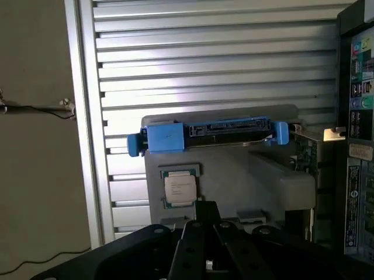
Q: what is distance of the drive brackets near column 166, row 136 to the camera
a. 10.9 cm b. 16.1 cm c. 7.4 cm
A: b
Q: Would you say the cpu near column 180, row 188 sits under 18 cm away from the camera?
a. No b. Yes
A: a
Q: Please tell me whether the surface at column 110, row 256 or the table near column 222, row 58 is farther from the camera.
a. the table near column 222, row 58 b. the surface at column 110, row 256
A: a
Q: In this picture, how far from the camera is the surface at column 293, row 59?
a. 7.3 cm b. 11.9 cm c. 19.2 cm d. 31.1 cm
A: d
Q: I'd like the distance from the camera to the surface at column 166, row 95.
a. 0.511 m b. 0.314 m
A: b
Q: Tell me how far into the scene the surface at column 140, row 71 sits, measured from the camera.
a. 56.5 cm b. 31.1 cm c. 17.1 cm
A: b
